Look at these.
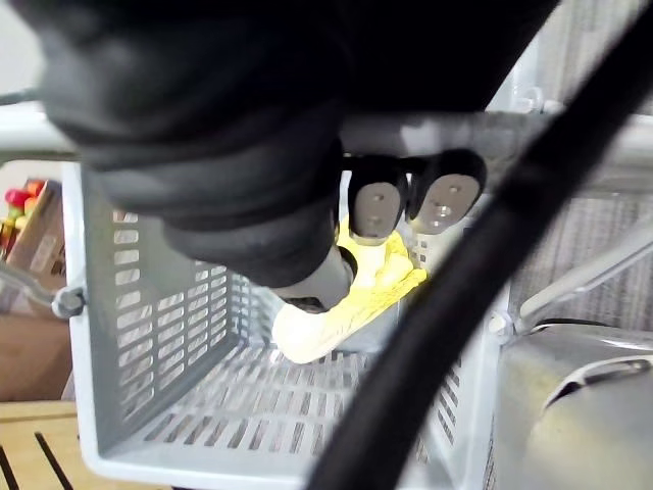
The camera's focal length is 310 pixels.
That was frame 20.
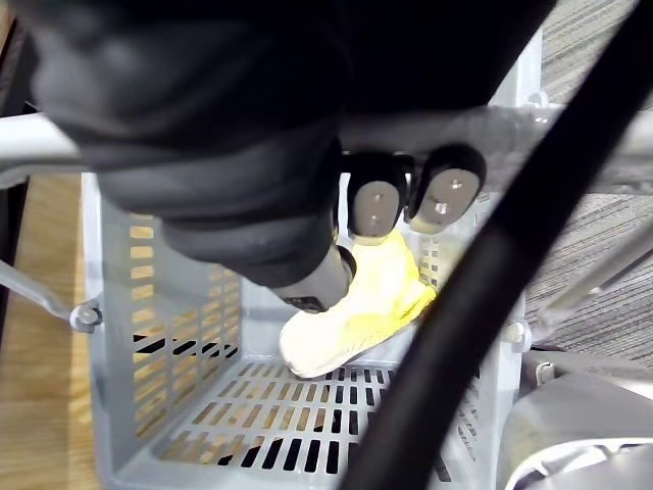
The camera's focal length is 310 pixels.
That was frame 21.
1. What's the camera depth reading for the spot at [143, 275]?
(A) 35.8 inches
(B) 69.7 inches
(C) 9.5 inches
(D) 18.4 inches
C
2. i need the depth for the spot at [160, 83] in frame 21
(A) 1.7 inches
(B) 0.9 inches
A
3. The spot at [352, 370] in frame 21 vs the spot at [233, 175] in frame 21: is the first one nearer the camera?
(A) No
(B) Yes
A
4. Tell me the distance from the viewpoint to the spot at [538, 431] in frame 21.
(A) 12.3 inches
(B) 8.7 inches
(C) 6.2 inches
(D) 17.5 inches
C
